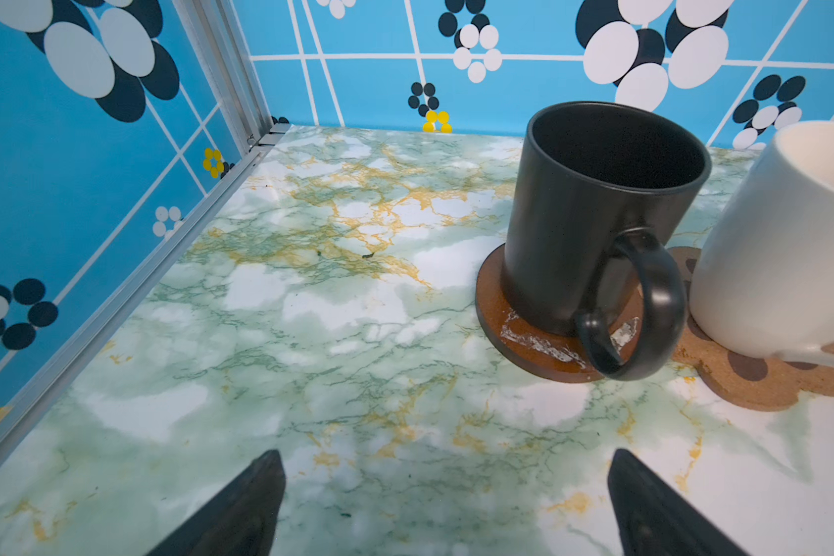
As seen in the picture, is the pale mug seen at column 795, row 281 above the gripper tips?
yes

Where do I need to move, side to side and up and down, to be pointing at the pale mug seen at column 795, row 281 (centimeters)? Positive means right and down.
[+16.2, -1.8]

